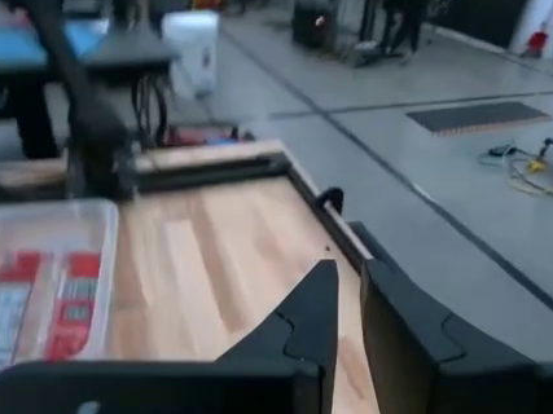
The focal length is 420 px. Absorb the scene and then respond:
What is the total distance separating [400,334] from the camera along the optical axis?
0.07 meters

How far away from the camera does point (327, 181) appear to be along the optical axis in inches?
110.54

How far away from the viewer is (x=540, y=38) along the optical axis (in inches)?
222.94

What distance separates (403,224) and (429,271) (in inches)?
15.93

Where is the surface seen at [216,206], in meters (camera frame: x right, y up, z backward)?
(-0.115, 0.002, -0.830)

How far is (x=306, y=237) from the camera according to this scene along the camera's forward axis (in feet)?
2.50

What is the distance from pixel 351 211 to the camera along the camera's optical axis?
8.280 feet

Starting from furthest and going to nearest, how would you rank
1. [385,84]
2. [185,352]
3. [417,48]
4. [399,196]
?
1. [417,48]
2. [385,84]
3. [399,196]
4. [185,352]

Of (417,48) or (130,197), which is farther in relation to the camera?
(417,48)

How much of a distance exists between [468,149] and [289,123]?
1516mm

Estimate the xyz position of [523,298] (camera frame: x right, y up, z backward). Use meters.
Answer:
(1.215, -0.449, -1.936)

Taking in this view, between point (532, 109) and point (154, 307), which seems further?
point (532, 109)

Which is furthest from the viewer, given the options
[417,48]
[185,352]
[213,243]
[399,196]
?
[417,48]

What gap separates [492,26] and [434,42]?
867mm

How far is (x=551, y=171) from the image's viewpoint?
3.02 m

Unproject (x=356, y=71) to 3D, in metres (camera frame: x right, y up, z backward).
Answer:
(0.973, 1.630, -4.925)

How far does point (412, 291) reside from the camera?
0.08m

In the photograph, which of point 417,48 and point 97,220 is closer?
point 97,220

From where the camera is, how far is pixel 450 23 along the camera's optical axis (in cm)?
622.7

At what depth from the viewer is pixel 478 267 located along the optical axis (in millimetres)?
2122

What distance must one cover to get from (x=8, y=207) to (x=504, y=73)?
6049 millimetres

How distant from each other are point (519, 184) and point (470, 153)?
51.0cm

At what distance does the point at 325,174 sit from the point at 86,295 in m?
2.44
